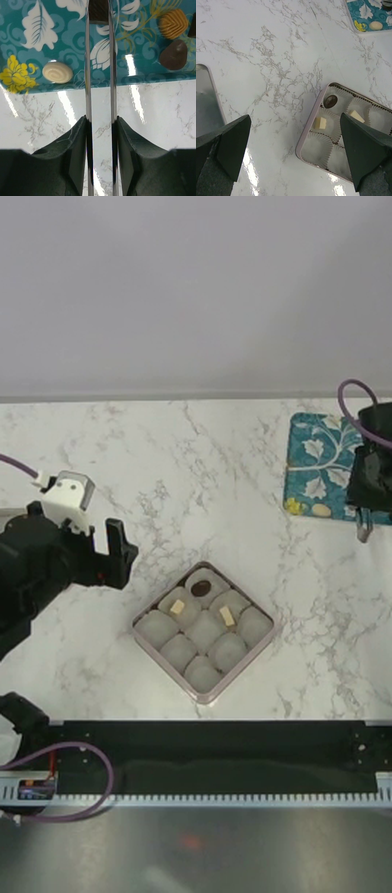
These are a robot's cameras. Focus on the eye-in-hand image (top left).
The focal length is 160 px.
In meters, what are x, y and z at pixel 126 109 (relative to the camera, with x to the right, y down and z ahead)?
(0.042, 0.017, 0.231)

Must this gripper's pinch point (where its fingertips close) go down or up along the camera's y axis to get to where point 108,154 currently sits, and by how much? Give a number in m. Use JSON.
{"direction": "down", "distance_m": 0.071}

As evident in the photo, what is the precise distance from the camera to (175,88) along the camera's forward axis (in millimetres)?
215

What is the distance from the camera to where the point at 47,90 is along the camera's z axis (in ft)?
0.694

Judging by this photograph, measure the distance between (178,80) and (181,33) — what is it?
54 mm

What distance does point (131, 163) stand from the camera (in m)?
0.064

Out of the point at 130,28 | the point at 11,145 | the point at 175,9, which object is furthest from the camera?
the point at 11,145

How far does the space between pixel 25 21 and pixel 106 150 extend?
0.214m

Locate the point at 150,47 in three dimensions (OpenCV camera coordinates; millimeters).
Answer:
(66, -62, 195)

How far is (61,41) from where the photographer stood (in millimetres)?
200

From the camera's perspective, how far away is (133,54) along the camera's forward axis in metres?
0.199

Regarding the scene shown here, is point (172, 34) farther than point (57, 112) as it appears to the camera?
No

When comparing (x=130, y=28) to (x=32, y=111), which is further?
(x=32, y=111)

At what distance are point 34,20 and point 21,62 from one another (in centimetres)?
5.6

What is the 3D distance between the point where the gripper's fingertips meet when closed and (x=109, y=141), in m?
0.115

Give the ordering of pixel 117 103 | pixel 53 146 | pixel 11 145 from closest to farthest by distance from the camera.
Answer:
pixel 53 146, pixel 117 103, pixel 11 145

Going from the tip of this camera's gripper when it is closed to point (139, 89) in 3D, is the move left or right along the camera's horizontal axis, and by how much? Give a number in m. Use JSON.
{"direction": "right", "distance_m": 0.053}

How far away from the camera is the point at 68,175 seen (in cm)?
6.3

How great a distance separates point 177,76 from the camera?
19.6cm

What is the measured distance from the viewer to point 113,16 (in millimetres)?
185

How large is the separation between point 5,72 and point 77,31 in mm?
111

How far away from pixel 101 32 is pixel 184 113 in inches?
6.36

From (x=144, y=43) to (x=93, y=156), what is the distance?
0.620ft

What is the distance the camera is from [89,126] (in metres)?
0.132

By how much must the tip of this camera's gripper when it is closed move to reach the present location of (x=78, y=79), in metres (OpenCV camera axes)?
(-0.030, -0.046, 0.068)

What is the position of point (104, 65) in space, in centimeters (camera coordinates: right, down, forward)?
(0.8, -4.2, 20.7)

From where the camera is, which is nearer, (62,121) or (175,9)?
(175,9)
